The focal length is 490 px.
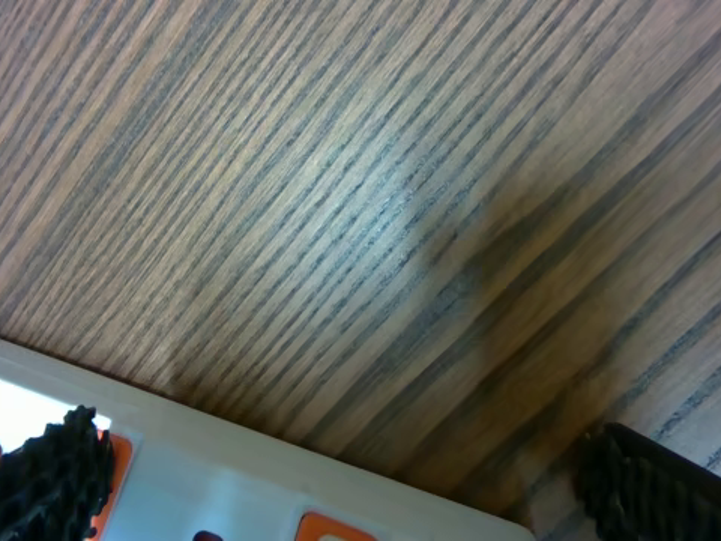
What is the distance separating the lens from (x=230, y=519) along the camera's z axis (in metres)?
0.09

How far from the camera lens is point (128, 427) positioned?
0.333 ft

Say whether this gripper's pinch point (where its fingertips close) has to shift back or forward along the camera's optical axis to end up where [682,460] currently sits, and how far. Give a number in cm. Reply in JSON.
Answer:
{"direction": "back", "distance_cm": 2.0}

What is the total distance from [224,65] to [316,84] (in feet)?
0.07

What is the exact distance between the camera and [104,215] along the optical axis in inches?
4.76

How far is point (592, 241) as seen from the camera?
96 mm

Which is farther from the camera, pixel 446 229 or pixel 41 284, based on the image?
pixel 41 284

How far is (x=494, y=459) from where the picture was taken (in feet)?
0.34

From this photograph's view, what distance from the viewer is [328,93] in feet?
0.35

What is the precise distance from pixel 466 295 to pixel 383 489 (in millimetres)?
44

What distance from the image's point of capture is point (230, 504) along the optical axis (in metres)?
0.09

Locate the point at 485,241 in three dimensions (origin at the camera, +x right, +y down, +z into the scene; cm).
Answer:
(2.6, -0.6, 10.0)

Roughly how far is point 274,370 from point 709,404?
0.09 metres

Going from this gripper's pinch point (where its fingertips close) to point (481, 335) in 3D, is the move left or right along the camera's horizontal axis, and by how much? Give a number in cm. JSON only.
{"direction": "right", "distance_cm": 2.6}

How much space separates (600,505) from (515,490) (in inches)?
0.63

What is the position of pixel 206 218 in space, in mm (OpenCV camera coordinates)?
(-36, -12, 114)

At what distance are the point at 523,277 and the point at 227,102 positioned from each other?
7.6cm

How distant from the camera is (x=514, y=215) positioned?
3.89 inches

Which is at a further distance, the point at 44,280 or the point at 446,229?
the point at 44,280

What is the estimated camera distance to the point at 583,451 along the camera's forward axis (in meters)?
0.10

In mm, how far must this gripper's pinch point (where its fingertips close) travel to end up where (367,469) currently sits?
18

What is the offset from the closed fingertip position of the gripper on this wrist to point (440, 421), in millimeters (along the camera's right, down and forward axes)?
(18, -2, 10)

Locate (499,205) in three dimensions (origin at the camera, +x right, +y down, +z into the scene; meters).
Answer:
(0.028, -0.013, 0.099)

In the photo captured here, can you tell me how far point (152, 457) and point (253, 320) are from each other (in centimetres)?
3.5
